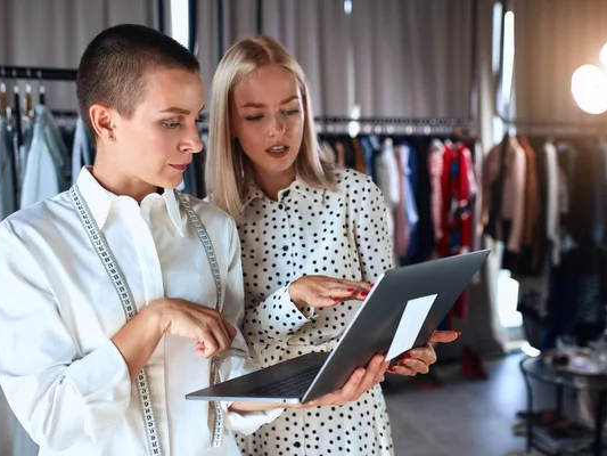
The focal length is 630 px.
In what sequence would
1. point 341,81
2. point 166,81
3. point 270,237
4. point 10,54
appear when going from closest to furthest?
point 166,81 < point 270,237 < point 10,54 < point 341,81

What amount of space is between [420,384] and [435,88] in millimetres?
2232

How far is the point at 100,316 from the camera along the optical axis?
884 mm

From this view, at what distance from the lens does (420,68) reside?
4831mm

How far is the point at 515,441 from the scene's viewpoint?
3.39 metres

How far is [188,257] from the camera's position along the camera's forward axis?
1019mm

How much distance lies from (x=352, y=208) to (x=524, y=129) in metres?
4.20

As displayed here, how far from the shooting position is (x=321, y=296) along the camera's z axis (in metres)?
1.06

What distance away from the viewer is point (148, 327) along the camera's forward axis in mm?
851

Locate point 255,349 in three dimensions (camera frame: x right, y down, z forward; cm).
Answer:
(-10, 25, 128)

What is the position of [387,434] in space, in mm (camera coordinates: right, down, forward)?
(179, 439, 1342)

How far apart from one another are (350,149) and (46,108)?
6.65 feet

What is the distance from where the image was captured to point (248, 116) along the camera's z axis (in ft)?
4.20

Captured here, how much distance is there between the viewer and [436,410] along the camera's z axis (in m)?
3.90

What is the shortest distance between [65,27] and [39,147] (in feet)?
6.52

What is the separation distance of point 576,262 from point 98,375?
398 cm

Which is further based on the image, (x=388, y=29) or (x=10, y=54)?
(x=388, y=29)

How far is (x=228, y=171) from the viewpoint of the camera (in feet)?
4.30

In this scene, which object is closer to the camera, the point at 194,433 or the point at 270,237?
the point at 194,433

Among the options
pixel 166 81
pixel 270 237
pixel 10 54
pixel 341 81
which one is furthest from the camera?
pixel 341 81

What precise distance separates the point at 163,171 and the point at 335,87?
3.79m

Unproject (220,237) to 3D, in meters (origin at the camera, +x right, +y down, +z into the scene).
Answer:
(-0.14, 0.02, 1.10)
